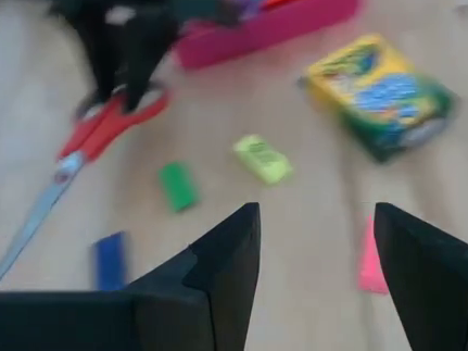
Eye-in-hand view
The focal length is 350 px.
Suppose the planner mirrors the frame horizontally. Which side, left or right, holds the red-handled metal scissors?
right
If the green eraser @ (174, 175) started tipping sideways toward the red-handled metal scissors, which side of the green eraser @ (174, 175), right or left as the camera sees it, would need a brace?
left
Which one, the green eraser @ (174, 175) or the pink eraser @ (372, 281), is not the rightmost of the two?
the green eraser
To turn away from the pink eraser @ (372, 281), should the wrist camera pan right or left?
left
